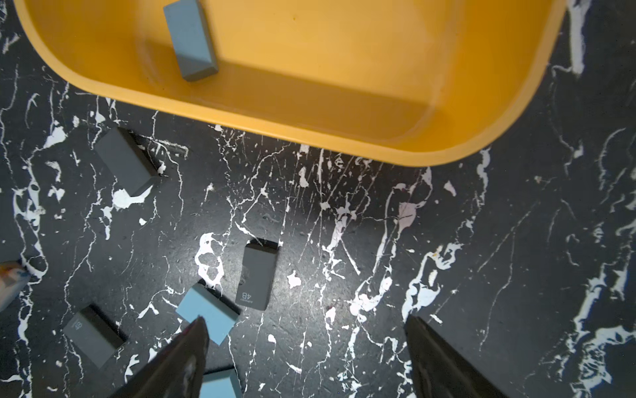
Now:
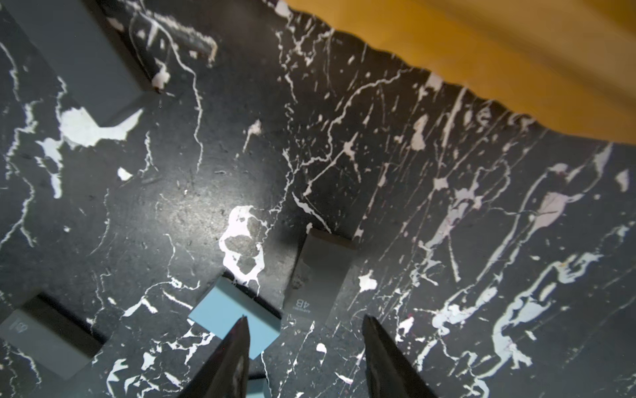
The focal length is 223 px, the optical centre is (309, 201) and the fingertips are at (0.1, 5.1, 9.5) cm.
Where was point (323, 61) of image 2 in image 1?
[241, 148]
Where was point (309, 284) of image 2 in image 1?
[249, 280]
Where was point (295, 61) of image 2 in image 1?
[227, 150]
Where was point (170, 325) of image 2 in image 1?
[167, 324]
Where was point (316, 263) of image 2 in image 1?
[251, 265]
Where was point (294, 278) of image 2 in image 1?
[240, 278]
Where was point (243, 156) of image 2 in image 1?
[205, 203]
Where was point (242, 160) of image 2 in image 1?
[204, 206]
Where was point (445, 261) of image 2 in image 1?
[345, 259]
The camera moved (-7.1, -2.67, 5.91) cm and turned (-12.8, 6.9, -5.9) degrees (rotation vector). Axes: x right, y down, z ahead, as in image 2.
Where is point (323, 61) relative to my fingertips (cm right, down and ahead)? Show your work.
Same point in image 1: (241, 148)
Lens distortion: small
Without the rotation = (241, 148) rotated by (12.8, -6.9, 5.9) degrees = (212, 78)
Shift in x = 212 - 323 = -111 px
Pixels from centre = 212 - 309 = -97 px
Depth = (focal length · move right - pixels from centre · move ahead) / shift = (223 · (-7.1) - (-97) · 5.91) / (-111) = (-1583.3 - (-573.27)) / (-111) = -1010.03 / (-111) = 9.1 cm
Right of the camera ≈ 0.6 cm
Down from the camera ≈ -5.3 cm
From the fingertips = (right, down, depth) - fingertips = (0.6, -5.3, 9.1) - (0.1, 5.1, 9.5) = (0.5, -10.4, -0.4) cm
Between the fingers? no
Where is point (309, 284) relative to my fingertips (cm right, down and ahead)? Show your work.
Same point in image 1: (249, 280)
Lens distortion: small
Without the rotation = (249, 280) rotated by (12.8, -6.9, 5.9) degrees = (218, 222)
Shift in x = 218 - 309 = -91 px
Pixels from centre = 218 - 309 = -91 px
Depth = (focal length · move right - pixels from centre · move ahead) / shift = (223 · (-7.1) - (-91) · 5.91) / (-91) = (-1583.3 - (-537.81)) / (-91) = -1045.49 / (-91) = 11.5 cm
Right of the camera ≈ 0.0 cm
Down from the camera ≈ 4.0 cm
From the fingertips = (right, down, depth) - fingertips = (0.0, 4.0, 11.5) - (0.1, 5.1, 9.5) = (-0.1, -1.1, 2.0) cm
Between the fingers? no
